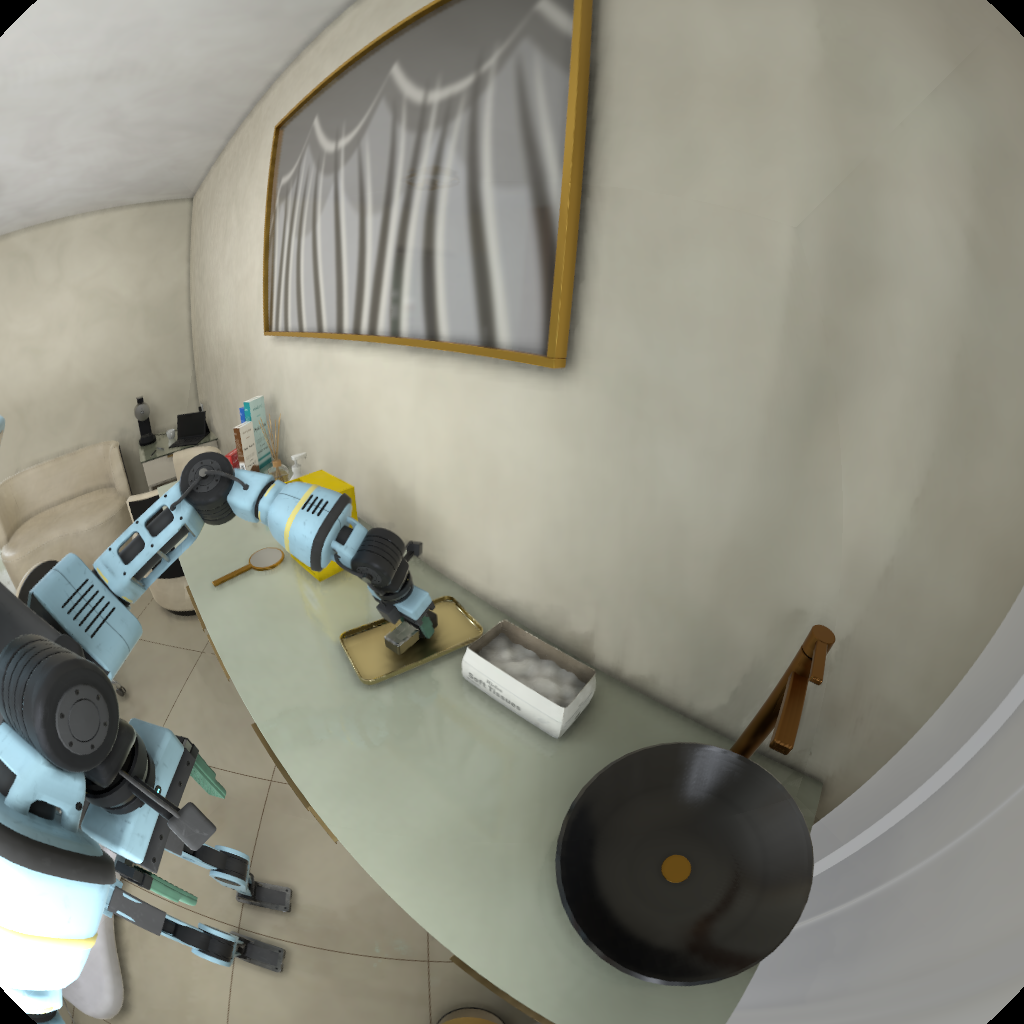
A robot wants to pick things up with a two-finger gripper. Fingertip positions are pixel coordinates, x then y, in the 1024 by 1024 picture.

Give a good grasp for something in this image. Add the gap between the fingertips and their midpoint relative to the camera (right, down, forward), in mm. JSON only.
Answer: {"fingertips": [[558, 701], [596, 708]], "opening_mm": 62, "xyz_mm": [104, 305, 612]}

